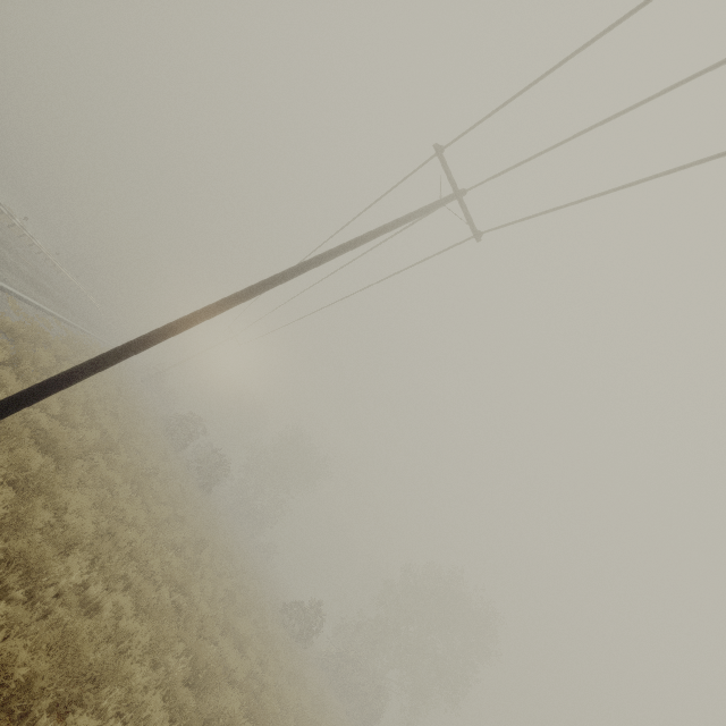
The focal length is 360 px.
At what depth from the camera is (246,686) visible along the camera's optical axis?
9070mm

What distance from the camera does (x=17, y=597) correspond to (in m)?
4.66

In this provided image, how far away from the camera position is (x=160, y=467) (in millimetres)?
18766

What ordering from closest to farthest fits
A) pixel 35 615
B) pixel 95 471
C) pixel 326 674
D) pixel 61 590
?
1. pixel 35 615
2. pixel 61 590
3. pixel 95 471
4. pixel 326 674

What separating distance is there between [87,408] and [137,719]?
10.6 m

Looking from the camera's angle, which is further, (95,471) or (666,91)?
(95,471)

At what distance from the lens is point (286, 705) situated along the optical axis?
11.8 metres

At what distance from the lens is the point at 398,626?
31781mm

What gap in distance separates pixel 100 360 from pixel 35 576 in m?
3.30

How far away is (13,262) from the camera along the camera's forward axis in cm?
1688

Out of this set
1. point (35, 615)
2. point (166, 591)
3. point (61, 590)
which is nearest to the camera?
point (35, 615)

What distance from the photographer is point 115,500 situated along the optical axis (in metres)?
8.69

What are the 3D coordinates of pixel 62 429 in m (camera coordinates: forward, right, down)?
(8.93, -7.38, 1.63)

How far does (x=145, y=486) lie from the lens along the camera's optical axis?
42.2 ft

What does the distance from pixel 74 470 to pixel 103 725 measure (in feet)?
16.6

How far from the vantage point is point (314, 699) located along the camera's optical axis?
17.4 meters

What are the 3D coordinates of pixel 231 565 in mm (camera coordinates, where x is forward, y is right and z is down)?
(20625, -7444, 11505)

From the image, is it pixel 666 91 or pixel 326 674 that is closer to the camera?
pixel 666 91

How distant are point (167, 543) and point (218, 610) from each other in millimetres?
2704

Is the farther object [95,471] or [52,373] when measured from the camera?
[52,373]

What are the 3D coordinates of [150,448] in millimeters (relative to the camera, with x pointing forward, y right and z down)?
(19141, -11215, 4516)
